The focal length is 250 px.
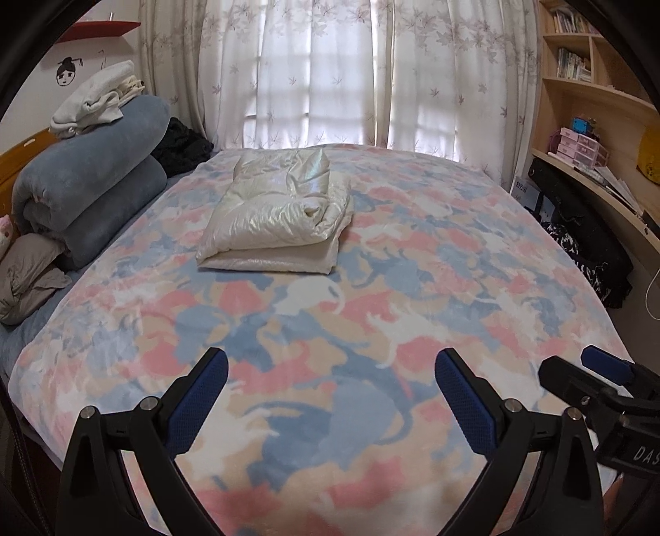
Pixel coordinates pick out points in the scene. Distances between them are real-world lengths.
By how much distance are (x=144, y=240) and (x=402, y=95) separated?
137.4cm

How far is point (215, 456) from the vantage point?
213mm

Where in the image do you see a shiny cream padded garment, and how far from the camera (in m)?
(274, 219), 0.409 m

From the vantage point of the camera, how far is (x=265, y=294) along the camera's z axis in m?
0.426

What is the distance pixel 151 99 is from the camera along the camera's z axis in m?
0.586

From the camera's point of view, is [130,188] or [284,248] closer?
[284,248]

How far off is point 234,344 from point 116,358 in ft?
0.748

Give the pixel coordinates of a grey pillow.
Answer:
(29, 276)

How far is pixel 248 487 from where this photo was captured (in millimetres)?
190

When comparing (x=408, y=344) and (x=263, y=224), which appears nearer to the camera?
(x=408, y=344)

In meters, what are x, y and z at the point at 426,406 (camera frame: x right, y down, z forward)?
(0.118, 0.153, 0.265)

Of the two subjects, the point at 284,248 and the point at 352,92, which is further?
the point at 352,92

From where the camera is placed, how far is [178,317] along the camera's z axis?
390 mm

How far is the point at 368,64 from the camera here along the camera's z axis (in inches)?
37.91

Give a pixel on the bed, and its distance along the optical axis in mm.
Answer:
(371, 313), 392 mm

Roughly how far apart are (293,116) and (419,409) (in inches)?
58.37

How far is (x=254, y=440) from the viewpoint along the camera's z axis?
23.6cm

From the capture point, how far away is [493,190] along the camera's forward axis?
0.878 meters

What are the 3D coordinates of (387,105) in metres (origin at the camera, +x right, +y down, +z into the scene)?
(0.320, -0.953, 1.123)

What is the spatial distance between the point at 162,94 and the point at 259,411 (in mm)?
1771
